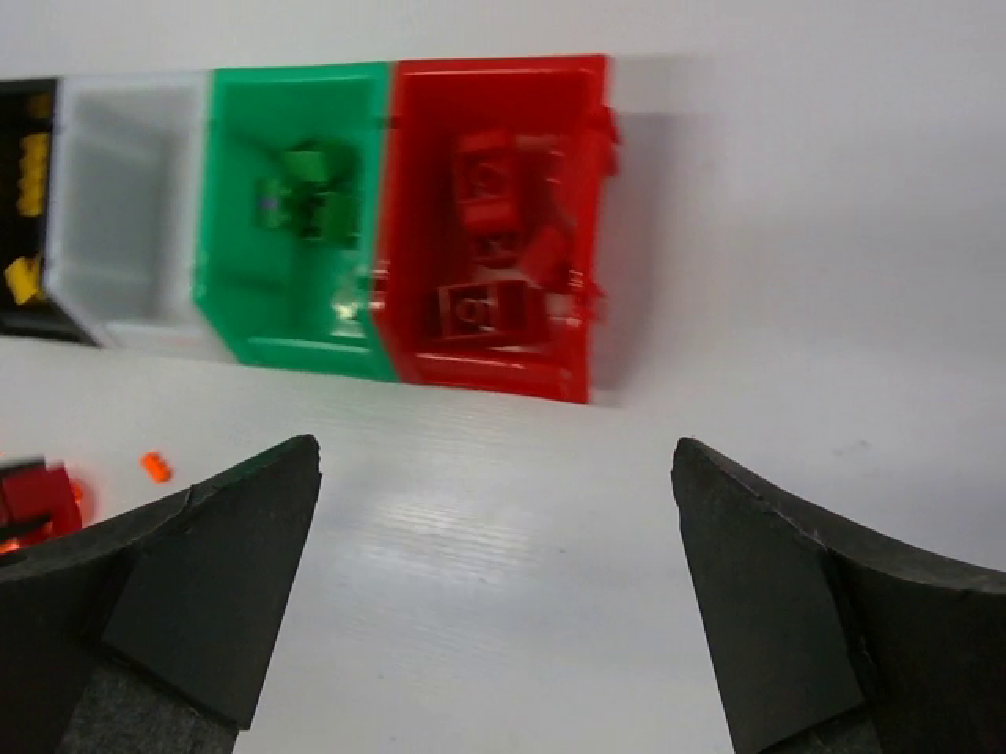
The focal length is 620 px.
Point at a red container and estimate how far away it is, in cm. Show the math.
Position in the image: (546, 101)
Edges: (476, 386), (510, 59)
Apparent span = sqrt((510 - 476)^2 + (386 - 59)^2) = 329 px
Physical span ≈ 17.9 cm
Depth = focal length * physical span / apparent span = 620 * 17.9 / 329 = 33.7 cm
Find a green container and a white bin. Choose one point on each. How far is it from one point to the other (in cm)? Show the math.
Green container: at (280, 289), depth ≈ 41.4 cm
White bin: at (131, 132), depth ≈ 42.8 cm
Gap in the image plane ≈ 15.8 cm
Depth gap = 42.8 - 41.4 = 1.4 cm
Total distance = sqrt(gap in the image plane^2 + depth gap^2) = sqrt(15.8^2 + 1.4^2) = 15.9 cm
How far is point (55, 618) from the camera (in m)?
0.066
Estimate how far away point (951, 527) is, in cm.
33.3
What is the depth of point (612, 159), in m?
0.367
